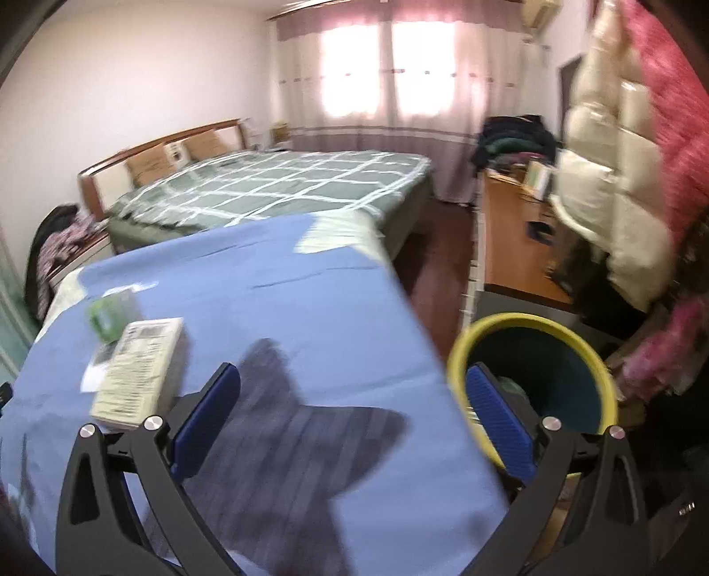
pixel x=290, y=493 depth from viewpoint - 14cm
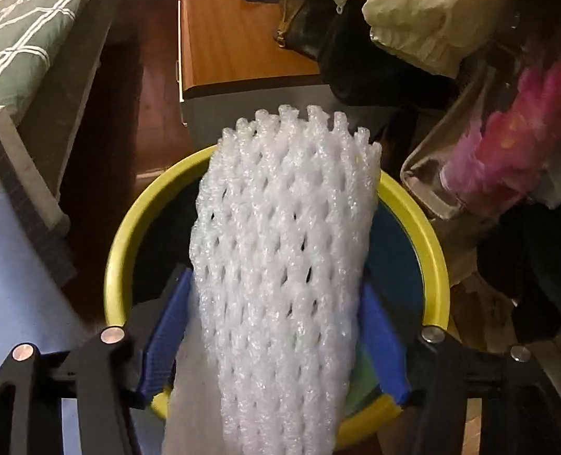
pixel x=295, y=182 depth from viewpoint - 10cm
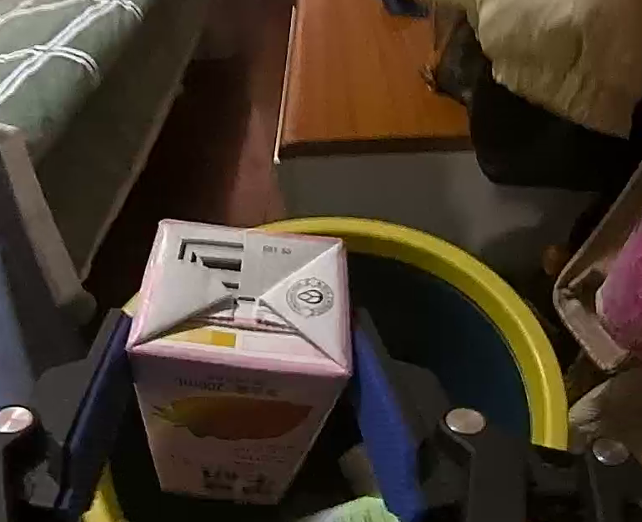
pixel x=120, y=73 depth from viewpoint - 104cm
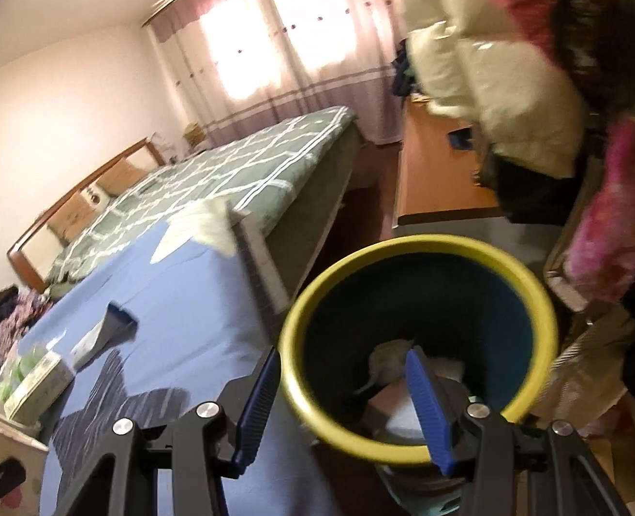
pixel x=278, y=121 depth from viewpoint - 297cm
